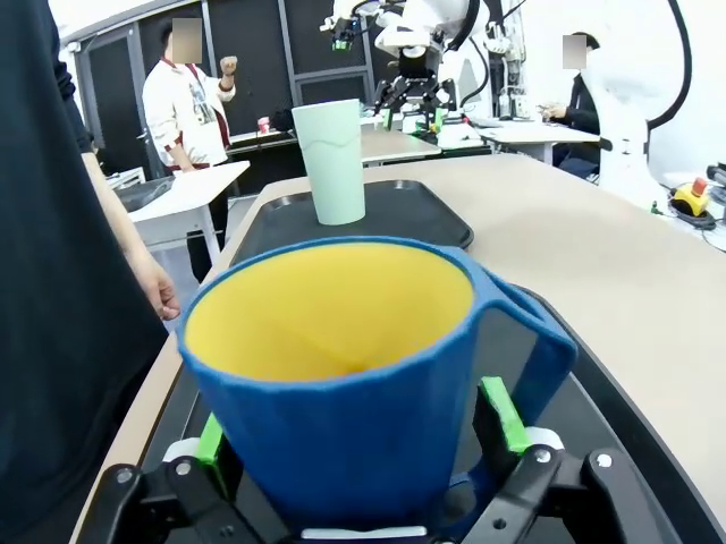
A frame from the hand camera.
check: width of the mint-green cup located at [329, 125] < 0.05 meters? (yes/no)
No
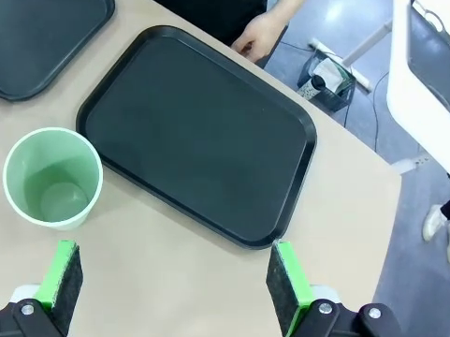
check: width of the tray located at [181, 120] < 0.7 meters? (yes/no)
Yes
